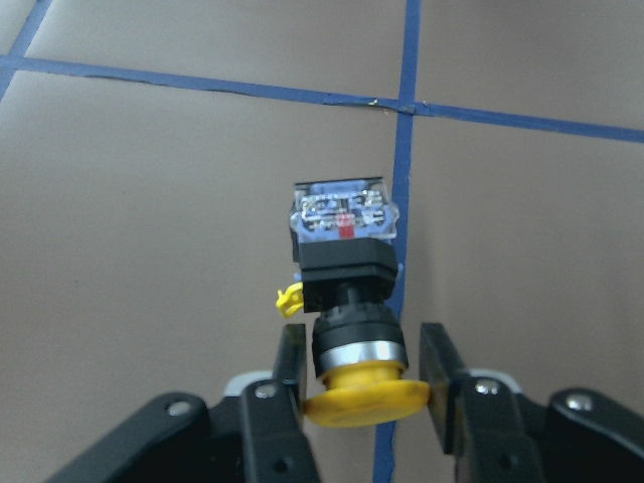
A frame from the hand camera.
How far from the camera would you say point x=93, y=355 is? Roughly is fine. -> 217 mm
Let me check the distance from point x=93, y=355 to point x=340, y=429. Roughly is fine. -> 118 mm
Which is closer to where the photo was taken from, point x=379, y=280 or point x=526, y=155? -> point x=379, y=280
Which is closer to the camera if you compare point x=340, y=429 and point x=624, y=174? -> point x=340, y=429
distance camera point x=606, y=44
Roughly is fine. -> 320 mm
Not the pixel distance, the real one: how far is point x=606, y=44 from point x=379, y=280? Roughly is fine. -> 282 mm
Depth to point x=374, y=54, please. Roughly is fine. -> 304 mm
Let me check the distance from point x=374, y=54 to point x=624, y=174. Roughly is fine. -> 168 mm
